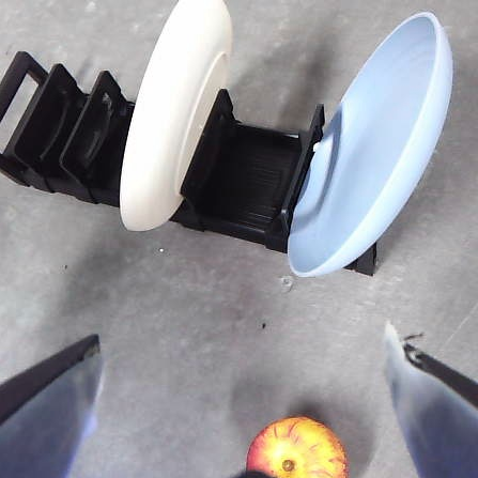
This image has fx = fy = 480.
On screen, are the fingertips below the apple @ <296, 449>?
No.

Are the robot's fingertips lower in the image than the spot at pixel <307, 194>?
Yes.

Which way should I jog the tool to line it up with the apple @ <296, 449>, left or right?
Right.

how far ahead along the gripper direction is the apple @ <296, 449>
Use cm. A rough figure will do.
That'd be 14 centimeters.

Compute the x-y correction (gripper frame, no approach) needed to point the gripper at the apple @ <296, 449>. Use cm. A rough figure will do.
Move 3 centimeters to the right and 17 centimeters down.

